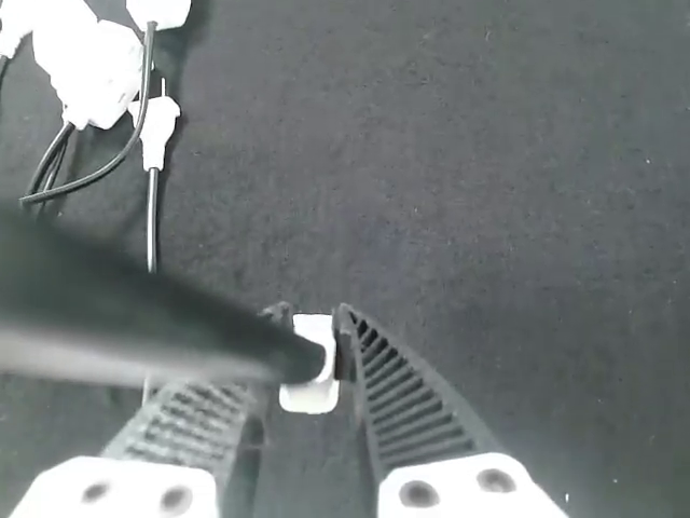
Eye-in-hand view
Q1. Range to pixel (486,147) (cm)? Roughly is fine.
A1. about 23 centimeters

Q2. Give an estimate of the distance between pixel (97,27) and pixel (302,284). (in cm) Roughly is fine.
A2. about 17 centimeters

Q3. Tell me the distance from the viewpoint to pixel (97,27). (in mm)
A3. about 253 millimeters

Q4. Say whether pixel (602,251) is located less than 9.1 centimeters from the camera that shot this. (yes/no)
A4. no

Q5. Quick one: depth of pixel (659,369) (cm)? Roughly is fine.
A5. about 19 centimeters

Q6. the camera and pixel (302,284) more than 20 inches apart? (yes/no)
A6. no

